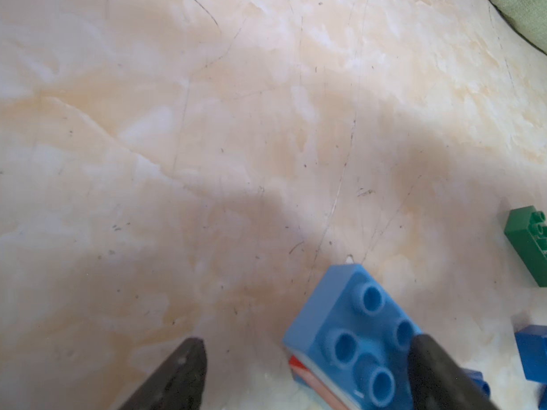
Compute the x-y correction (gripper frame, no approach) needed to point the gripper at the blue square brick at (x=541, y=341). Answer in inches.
6.9 to the right / 4.3 down
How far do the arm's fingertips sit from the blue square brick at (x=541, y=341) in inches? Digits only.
8.8
